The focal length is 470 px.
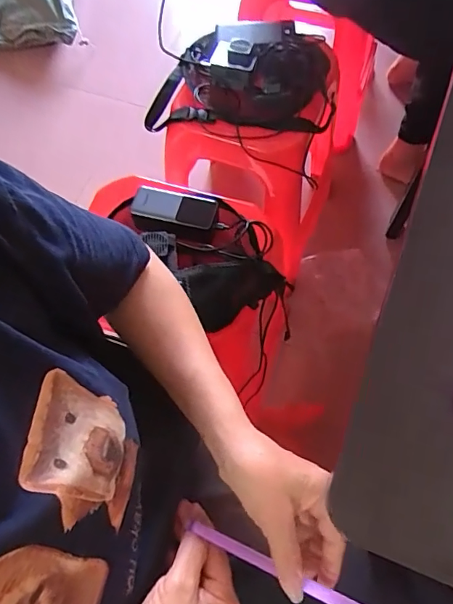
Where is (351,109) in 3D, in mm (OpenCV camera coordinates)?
(387, -596, 1452)

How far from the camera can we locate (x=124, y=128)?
1634 millimetres

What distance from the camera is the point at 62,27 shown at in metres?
1.617

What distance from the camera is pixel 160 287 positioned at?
1.446 ft

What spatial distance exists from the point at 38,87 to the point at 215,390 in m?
1.644

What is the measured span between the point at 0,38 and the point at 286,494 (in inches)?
74.42

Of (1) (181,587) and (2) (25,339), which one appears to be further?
(1) (181,587)

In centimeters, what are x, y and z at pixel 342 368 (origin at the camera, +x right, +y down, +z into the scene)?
(27.8, 16.0, 112.3)

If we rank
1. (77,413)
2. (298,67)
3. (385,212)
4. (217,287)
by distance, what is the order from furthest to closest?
1. (385,212)
2. (298,67)
3. (217,287)
4. (77,413)

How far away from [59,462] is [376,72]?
1677mm

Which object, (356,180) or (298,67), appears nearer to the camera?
(298,67)

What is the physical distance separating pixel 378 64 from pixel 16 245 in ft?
5.274

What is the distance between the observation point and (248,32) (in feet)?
3.003

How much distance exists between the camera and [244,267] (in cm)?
69.7

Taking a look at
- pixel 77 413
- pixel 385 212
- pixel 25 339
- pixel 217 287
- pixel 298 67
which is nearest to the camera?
pixel 25 339

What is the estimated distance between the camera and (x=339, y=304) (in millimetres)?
1189

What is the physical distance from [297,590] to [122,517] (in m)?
0.137

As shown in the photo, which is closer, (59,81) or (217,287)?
(217,287)

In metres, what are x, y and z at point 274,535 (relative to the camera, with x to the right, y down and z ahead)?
(0.036, 0.174, 0.349)

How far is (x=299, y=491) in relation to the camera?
349 mm

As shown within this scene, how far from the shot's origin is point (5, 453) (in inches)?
10.06

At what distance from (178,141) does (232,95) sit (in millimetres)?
135

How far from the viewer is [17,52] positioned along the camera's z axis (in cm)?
166.3
